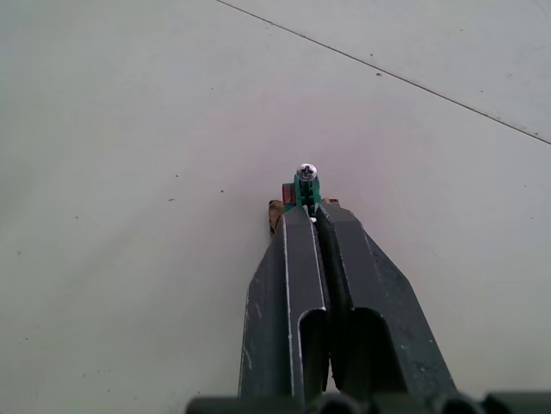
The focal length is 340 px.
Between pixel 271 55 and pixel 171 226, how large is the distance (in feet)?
0.39

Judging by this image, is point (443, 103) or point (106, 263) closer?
point (106, 263)

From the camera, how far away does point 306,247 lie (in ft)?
0.23

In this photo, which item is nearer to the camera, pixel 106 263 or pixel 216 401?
pixel 216 401

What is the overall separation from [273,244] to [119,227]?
0.08 meters

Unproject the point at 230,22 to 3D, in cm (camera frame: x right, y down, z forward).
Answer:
(-2.9, -11.5, 21.3)

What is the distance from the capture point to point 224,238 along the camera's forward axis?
0.416 ft

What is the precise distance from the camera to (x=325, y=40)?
203mm

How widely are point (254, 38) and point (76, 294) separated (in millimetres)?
168

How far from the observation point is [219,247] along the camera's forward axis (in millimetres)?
125

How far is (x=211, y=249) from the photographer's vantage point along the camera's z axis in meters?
0.12

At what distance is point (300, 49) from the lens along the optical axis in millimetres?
197

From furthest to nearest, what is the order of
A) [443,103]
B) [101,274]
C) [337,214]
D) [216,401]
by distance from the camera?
[443,103], [101,274], [337,214], [216,401]

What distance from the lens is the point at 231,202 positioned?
136 mm

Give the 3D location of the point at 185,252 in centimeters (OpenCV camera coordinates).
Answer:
(-3.3, 1.7, 12.3)

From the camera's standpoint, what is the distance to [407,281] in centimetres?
6.5

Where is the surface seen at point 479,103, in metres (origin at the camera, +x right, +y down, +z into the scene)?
(0.104, -0.051, 0.171)

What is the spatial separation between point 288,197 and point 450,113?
107 mm

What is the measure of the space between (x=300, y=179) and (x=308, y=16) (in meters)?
0.16

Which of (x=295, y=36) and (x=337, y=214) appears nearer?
(x=337, y=214)

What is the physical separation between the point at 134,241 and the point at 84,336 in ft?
0.12

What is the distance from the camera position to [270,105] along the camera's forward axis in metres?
0.17

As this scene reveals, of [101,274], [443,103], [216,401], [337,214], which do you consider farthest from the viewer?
[443,103]
